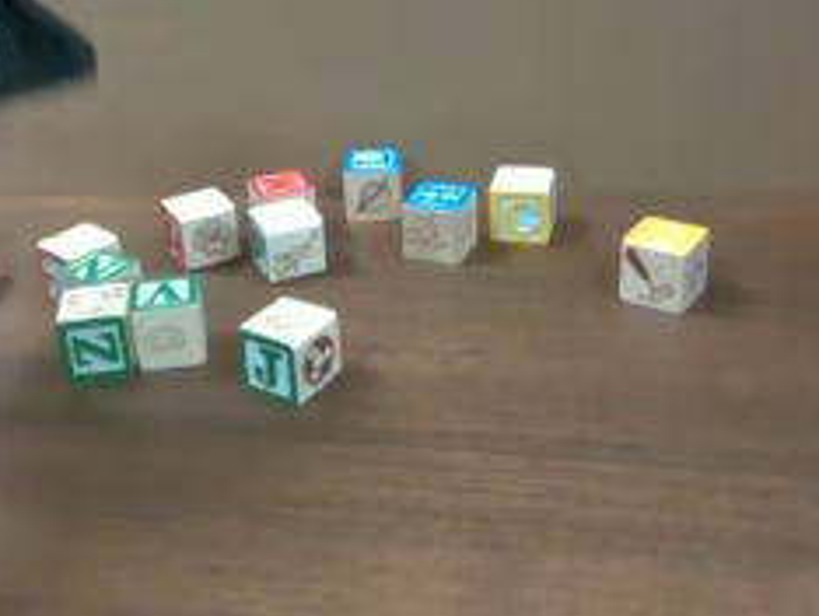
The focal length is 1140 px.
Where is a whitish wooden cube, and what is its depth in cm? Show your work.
Pixel: (288, 341)
Edge pixels: (290, 299), (290, 400)
Size in the image = 400 - 299 = 101 px
True size ≈ 4.1 cm
Distance = focal length · true size / size in the image = 1140 · 4.1 / 101 = 46.3 cm
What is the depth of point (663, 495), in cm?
39.3
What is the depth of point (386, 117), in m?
0.630
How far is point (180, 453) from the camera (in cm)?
44.1
